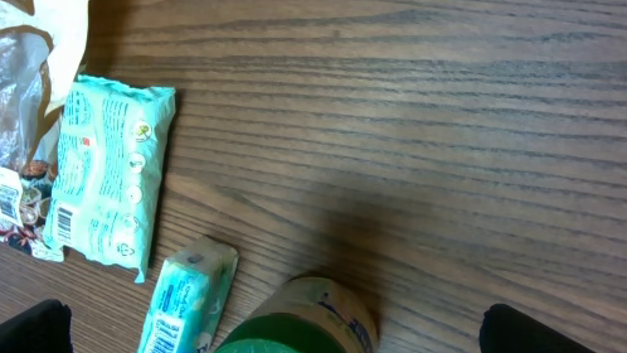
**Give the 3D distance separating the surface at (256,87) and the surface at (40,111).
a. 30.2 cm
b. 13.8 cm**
b

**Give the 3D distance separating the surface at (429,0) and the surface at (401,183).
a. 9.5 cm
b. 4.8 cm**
a

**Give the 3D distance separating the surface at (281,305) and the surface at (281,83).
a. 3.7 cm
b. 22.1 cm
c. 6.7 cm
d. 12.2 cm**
d

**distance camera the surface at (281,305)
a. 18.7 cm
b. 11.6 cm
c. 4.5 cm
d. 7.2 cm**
a

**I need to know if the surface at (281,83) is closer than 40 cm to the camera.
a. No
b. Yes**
b

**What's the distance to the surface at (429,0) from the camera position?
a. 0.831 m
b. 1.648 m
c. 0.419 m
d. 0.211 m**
d

